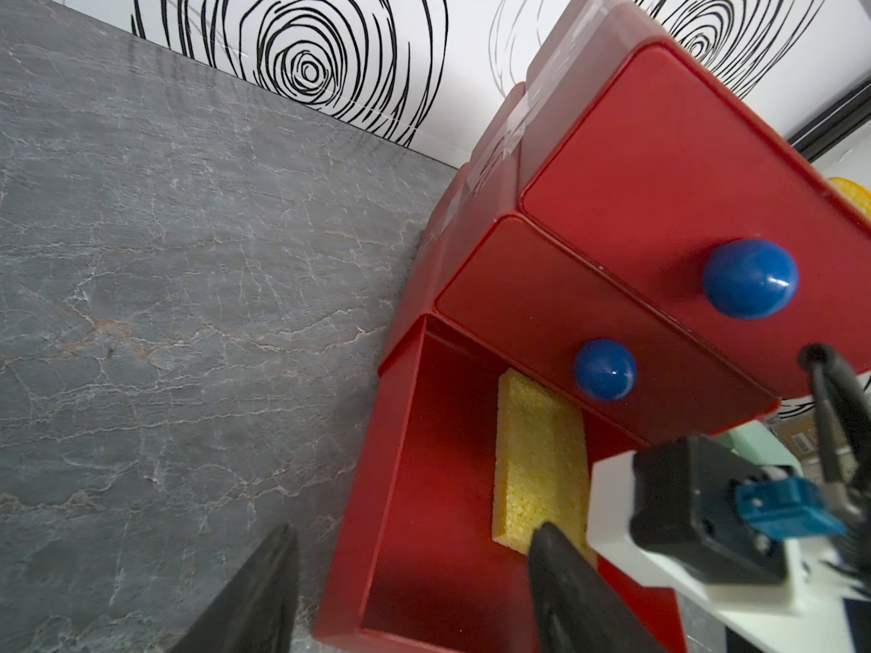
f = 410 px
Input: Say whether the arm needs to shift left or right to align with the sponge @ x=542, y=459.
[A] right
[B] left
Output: A
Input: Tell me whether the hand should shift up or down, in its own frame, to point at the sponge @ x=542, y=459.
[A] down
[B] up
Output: A
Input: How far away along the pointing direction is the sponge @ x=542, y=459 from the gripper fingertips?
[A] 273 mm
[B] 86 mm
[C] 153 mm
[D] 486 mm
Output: C
